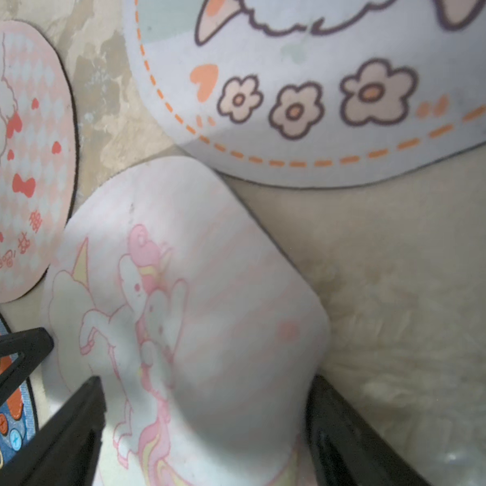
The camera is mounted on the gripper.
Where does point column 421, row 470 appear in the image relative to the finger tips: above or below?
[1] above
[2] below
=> 2
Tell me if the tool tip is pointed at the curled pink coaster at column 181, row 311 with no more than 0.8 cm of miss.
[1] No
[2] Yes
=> 1
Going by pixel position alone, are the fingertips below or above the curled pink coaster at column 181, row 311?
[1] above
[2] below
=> 2
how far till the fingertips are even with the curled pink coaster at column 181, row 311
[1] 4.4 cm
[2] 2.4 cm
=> 2
